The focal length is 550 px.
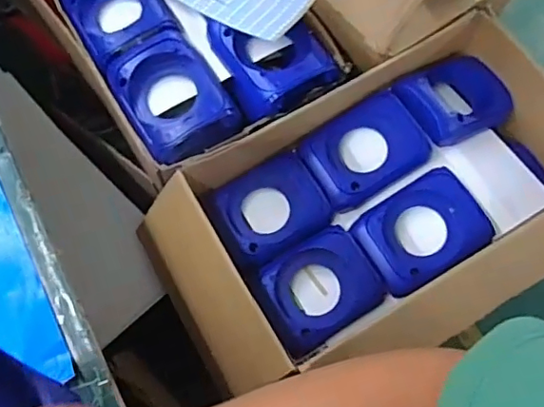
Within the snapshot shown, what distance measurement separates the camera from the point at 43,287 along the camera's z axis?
2.059 ft

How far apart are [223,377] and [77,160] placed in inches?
19.59

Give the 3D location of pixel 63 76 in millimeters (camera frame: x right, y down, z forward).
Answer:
(-590, -359, 1562)

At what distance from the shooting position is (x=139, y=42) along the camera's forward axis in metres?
1.030

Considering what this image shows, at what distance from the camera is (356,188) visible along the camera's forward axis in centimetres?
102.9

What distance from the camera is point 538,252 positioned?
101.9 cm

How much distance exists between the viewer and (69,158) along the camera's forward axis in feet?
3.490

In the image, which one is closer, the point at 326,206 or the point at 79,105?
the point at 326,206

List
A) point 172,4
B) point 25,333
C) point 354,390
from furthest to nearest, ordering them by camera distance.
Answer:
point 172,4 → point 25,333 → point 354,390

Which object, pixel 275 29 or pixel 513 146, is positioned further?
pixel 513 146

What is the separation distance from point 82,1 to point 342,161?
1.902 ft

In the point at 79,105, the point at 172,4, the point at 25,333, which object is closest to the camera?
the point at 25,333

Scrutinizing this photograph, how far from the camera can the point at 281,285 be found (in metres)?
1.005

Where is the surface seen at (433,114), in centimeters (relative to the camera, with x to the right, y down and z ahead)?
(30.7, -16.9, 105.2)

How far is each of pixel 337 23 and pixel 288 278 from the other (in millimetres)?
519

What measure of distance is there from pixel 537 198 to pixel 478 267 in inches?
6.92

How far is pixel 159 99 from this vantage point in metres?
0.985

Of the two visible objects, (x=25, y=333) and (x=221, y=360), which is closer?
(x=25, y=333)

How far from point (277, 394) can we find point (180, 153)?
2.163 feet

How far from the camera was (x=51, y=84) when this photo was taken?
1.556 metres

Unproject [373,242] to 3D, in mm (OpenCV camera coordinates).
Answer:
(182, 71, 992)

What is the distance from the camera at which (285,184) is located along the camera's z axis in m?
1.071

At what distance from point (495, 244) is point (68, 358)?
77.5 centimetres
